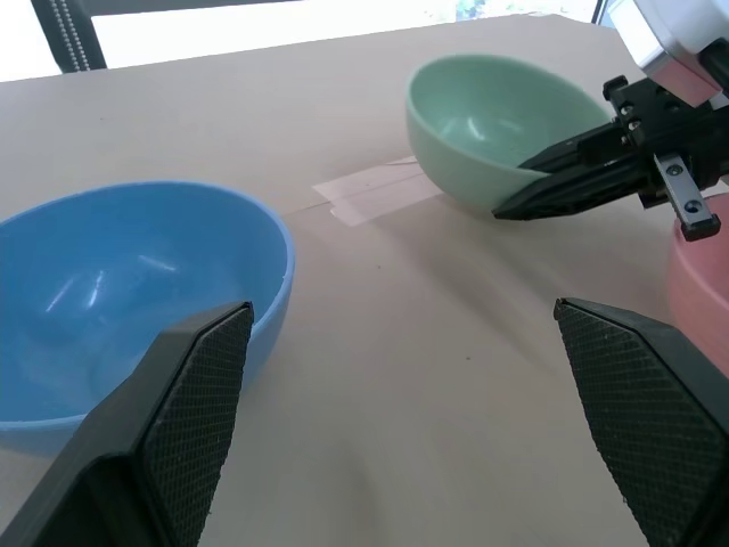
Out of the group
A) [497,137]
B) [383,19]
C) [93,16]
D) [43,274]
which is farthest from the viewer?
[383,19]

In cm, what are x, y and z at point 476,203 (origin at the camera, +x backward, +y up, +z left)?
(-27.8, 4.5, -6.9)

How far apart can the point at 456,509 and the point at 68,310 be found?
0.191m

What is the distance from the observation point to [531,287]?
252 mm

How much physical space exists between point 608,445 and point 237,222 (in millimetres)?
187

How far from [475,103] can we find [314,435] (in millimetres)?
272

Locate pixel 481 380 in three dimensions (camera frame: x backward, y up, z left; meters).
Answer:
(-0.205, -0.048, -0.053)

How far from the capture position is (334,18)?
2.928ft

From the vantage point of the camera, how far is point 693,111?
0.655 ft

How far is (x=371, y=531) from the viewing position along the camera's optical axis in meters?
0.155

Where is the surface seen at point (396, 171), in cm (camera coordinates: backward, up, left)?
(-35.9, 8.3, -2.6)

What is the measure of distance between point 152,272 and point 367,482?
0.153 meters

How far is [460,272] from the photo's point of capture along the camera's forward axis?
263mm

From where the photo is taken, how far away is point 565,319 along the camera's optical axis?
0.326ft

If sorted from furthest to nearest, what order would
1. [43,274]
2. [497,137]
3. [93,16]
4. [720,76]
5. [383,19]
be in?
1. [383,19]
2. [93,16]
3. [497,137]
4. [43,274]
5. [720,76]

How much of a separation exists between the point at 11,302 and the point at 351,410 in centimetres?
15.2

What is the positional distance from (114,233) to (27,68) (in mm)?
625

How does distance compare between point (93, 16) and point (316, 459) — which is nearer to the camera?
point (316, 459)

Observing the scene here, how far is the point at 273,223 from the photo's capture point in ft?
0.655

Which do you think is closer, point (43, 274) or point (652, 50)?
point (652, 50)

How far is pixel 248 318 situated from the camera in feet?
0.337

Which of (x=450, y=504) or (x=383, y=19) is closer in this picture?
(x=450, y=504)

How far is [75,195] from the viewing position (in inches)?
8.30
